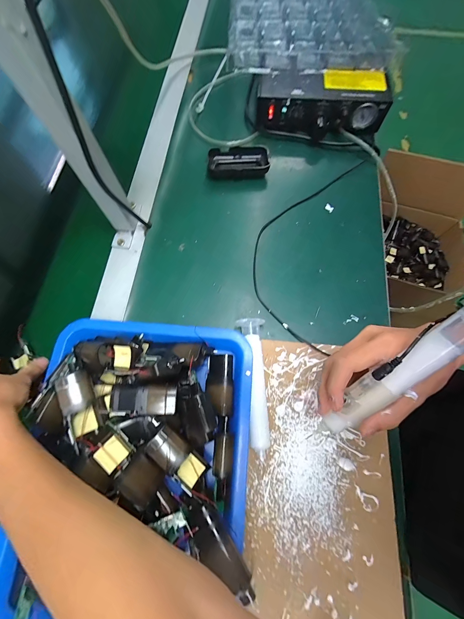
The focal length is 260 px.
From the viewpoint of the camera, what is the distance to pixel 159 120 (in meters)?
0.521

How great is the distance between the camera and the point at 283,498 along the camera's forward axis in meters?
0.316

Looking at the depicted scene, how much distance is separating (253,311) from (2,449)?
0.309 m

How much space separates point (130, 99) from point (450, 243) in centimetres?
120.9

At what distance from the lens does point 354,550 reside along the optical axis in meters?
0.299

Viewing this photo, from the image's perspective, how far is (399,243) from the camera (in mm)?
1031

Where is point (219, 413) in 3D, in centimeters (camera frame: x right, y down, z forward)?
(-1.5, 12.8, 32.1)

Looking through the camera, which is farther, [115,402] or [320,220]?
[320,220]

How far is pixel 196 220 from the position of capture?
0.456 meters

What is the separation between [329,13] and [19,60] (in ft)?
2.493

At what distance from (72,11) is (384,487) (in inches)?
38.10

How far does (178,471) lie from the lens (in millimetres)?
302

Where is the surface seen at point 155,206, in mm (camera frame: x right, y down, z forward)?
(-133, -179, 453)

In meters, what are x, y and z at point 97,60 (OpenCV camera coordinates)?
(-0.298, -0.552, 0.578)

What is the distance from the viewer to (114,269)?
422 mm

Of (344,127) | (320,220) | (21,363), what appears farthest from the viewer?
(344,127)

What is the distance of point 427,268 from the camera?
1003 millimetres

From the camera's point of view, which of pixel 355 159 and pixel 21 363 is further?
pixel 355 159

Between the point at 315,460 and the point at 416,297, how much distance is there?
0.573 meters

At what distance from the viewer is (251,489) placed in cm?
32.0

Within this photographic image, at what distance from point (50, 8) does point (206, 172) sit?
1.543 ft

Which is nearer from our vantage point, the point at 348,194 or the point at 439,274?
the point at 348,194

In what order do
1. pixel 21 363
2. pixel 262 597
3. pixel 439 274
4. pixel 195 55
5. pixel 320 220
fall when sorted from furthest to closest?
pixel 439 274
pixel 195 55
pixel 320 220
pixel 21 363
pixel 262 597
